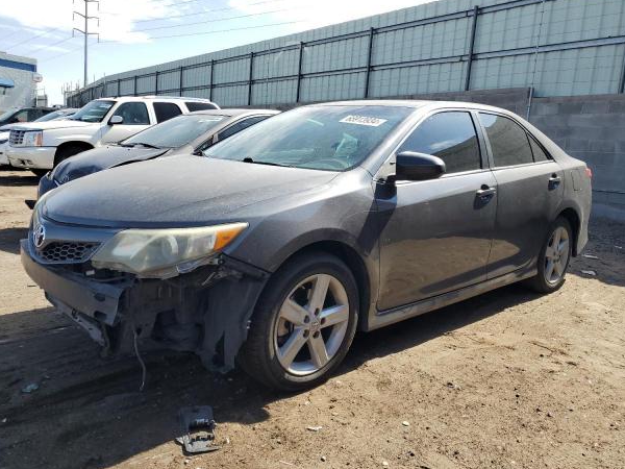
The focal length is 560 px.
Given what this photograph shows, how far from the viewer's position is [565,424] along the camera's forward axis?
295cm

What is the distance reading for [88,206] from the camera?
2.97 m

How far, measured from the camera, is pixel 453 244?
3.82m

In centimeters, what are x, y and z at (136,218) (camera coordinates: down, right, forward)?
(-8, -86, 274)

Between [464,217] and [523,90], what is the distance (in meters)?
8.02

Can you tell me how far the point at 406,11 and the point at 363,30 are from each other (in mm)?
1738

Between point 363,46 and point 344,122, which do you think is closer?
point 344,122

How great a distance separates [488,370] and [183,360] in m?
1.92

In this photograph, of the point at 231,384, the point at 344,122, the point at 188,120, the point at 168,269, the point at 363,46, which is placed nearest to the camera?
the point at 168,269

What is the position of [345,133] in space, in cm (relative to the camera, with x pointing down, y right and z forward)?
(-67, 22, 375)

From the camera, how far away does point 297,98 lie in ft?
61.6

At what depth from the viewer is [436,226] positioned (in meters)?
3.66

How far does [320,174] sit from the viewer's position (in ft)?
10.8

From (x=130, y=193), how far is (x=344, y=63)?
1466 centimetres

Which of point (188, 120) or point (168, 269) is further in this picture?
point (188, 120)

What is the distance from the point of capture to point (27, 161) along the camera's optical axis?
10.9m

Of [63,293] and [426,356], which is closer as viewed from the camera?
[63,293]

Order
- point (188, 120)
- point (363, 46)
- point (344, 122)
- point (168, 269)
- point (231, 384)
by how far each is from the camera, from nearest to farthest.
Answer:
point (168, 269) → point (231, 384) → point (344, 122) → point (188, 120) → point (363, 46)

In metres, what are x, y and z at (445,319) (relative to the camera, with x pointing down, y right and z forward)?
(0.68, 1.06, 4.47)

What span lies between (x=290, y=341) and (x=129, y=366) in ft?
3.42

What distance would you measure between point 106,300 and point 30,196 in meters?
8.80

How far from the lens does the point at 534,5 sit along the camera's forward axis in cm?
1150

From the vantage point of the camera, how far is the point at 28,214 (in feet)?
27.6
